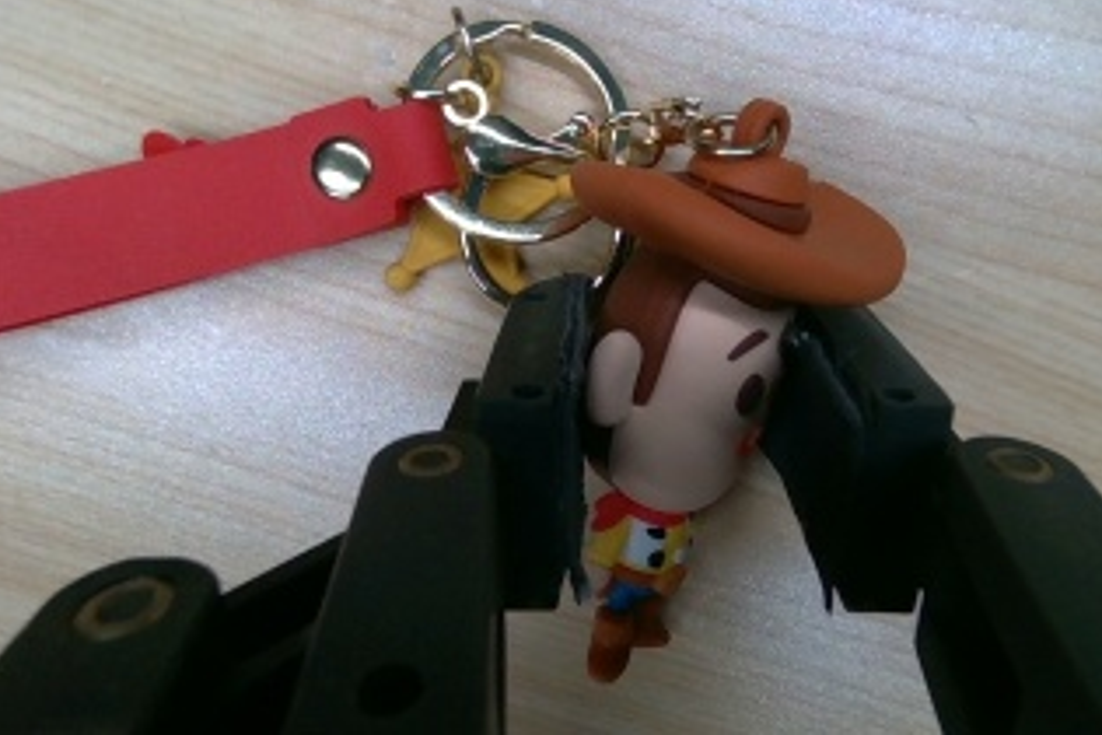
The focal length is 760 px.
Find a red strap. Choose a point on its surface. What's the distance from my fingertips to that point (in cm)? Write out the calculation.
Where the fingertips would meet: at (678, 359), depth ≈ 11.2 cm
Red strap: at (40, 253), depth ≈ 9.3 cm
Ahead = object depth - fingertip depth = 9.3 - 11.2 = -1.9 cm
Right of the fingertips ≈ -8.0 cm
Down from the fingertips ≈ -1.4 cm
Total distance = sqrt(ahead^2 + right^2 + down^2) = sqrt((-1.9)^2 + (-8.0)^2 + (-1.4)^2) = 8.3 cm
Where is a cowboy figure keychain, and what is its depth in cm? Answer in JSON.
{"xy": [746, 239], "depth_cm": 7.5}
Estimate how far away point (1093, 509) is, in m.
0.063
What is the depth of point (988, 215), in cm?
11.0
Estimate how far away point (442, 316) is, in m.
0.109
